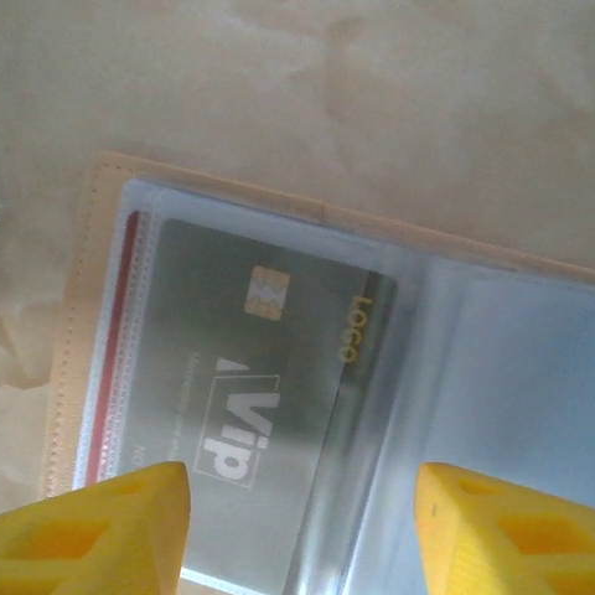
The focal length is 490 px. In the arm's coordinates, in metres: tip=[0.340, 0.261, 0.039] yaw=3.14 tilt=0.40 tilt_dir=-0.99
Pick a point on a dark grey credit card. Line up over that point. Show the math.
Dark grey credit card: at (259, 329)
Going straight down, the gripper lands at: (323, 444)
Error right in the image ≈ -0.015 m
Error up in the image ≈ 0.026 m
Image right, in the arm's axes = (cos(yaw), sin(yaw)) = (cos(3.14), sin(3.14)) = (-1.000, 0.002)
Image up, in the arm's axes = (-sin(yaw), cos(yaw)) = (-0.002, -1.000)
Move = error right · image right + error up · image up = -0.015 · (-1.000, 0.002) + 0.026 · (-0.002, -1.000) = (0.015, -0.026) m
Target = tip + move = (0.340, 0.261) + (0.015, -0.026) = (0.355, 0.235) m
Length of the move = √(0.015² + (-0.026)²) = 0.030 m
Lined up before the move (within 0.02 m)? 0.030 ≥ 0.02, so no
